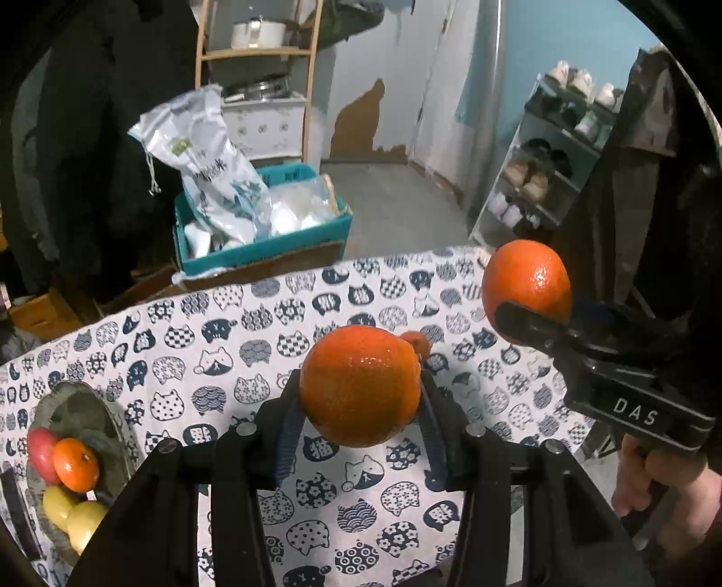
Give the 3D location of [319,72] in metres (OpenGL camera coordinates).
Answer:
(-0.143, 0.842, -0.736)

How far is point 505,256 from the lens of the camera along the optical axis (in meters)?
0.142

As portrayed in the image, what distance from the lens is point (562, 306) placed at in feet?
0.433

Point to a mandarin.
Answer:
(75,464)

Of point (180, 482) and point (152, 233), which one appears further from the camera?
point (152, 233)

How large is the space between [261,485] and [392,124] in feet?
6.123

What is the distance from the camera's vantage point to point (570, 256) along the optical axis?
2.093 feet

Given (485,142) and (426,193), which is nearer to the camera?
(485,142)

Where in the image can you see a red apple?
(38, 454)

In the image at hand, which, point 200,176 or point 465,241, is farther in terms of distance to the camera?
point 465,241

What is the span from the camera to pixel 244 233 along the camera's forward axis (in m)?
0.496

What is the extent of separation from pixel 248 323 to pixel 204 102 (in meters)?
0.464

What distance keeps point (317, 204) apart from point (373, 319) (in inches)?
11.21

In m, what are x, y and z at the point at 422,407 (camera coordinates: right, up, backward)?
(0.023, -0.038, -0.096)

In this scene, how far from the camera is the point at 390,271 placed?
1.379ft

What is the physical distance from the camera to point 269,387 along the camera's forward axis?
0.297 meters

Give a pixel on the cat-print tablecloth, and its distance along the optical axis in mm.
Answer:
[225,361], 298 mm

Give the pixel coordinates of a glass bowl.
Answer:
(97, 411)

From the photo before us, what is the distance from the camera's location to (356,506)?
226 millimetres

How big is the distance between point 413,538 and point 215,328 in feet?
1.084

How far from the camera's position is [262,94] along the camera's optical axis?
56.9cm
